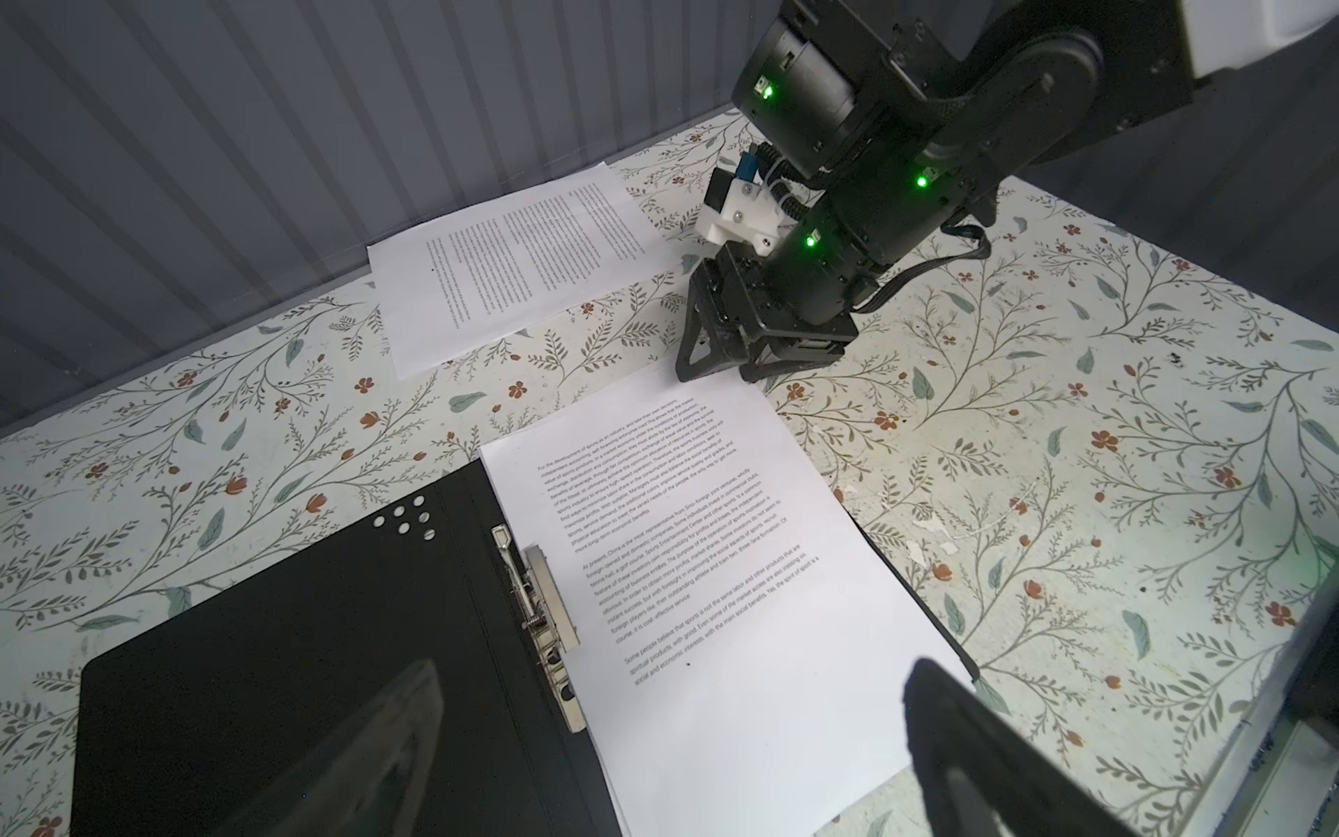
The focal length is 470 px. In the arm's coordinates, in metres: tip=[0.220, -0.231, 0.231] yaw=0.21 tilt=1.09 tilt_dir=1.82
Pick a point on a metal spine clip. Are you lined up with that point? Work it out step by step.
Metal spine clip: pixel (546, 623)
Spot straight below the gripper: (687, 748)
Offset right in the picture ≈ -0.090 m
Offset up in the picture ≈ 0.063 m
Picture right, in the arm's axes = (cos(yaw), sin(yaw)) = (cos(0.21), sin(0.21)) = (0.978, 0.208)
Picture up, in the arm's axes = (-sin(yaw), cos(yaw)) = (-0.208, 0.978)
Move = offset right × picture right + offset up × picture up = -0.090 × (0.978, 0.208) + 0.063 × (-0.208, 0.978) = (-0.101, 0.043) m
New position = tip + move = (0.220, -0.231) + (-0.101, 0.043) = (0.119, -0.188) m
Length of the move = √((-0.101)² + 0.043²) = 0.110 m
Lined up (within 0.02 m)? 0.110 ≥ 0.02, so no
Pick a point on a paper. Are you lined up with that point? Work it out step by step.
Paper: pixel (755, 635)
Spot straight below the gripper: (687, 748)
Offset right in the picture ≈ 0.046 m
Offset up in the picture ≈ 0.056 m
Picture right, in the arm's axes = (cos(yaw), sin(yaw)) = (cos(0.21), sin(0.21)) = (0.978, 0.208)
Picture up, in the arm's axes = (-sin(yaw), cos(yaw)) = (-0.208, 0.978)
Move = offset right × picture right + offset up × picture up = 0.046 × (0.978, 0.208) + 0.056 × (-0.208, 0.978) = (0.033, 0.064) m
New position = tip + move = (0.220, -0.231) + (0.033, 0.064) = (0.253, -0.167) m
Length of the move = √(0.033² + 0.064²) = 0.072 m
Lined up (within 0.02 m)? 0.072 ≥ 0.02, so no
